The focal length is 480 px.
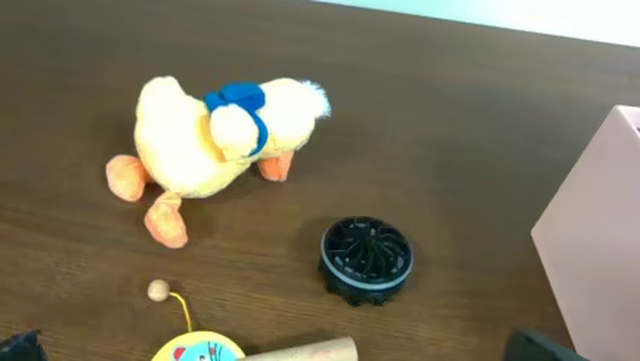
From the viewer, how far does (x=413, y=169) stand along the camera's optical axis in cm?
37.0

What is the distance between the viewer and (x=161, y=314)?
0.249m

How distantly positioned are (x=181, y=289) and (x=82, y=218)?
86 millimetres

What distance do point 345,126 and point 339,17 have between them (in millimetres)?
216

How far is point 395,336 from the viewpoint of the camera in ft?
0.856

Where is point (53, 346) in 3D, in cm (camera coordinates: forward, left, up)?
(22.7, 13.3, -8.3)

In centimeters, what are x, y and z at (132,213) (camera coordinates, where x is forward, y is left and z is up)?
(29.8, 12.1, -2.1)

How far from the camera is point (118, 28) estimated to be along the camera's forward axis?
479mm

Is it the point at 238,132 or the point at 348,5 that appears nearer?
the point at 238,132

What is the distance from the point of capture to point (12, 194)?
29.5 centimetres

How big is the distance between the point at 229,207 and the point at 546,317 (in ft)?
0.660

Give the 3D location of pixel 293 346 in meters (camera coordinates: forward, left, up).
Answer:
(0.237, 0.014, -0.083)

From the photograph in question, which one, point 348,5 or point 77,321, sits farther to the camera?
point 348,5

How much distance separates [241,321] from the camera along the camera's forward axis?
25.3 centimetres

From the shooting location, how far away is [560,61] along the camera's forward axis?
1.784 ft

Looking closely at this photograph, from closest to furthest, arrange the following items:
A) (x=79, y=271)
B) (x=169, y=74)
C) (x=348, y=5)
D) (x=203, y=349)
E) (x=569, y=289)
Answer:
(x=203, y=349)
(x=79, y=271)
(x=569, y=289)
(x=169, y=74)
(x=348, y=5)

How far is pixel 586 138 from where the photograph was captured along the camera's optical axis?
17.04 inches

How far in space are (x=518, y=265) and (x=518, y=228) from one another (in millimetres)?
34

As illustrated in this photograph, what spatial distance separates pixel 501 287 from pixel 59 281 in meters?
0.257

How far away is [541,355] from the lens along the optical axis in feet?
0.281

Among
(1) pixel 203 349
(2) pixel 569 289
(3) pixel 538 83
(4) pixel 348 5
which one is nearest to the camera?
(1) pixel 203 349

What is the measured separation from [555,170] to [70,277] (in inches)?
14.02

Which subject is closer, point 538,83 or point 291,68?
point 291,68
